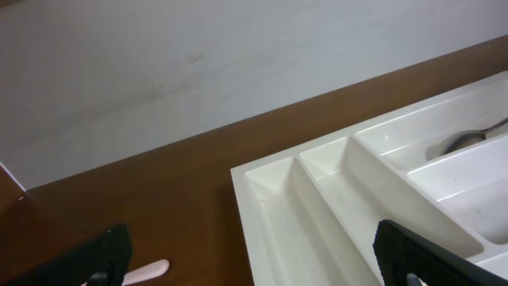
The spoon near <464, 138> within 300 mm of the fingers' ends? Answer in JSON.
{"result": false}

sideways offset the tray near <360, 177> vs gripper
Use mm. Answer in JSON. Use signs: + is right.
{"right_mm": 144}

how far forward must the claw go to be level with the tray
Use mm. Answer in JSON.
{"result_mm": 224}

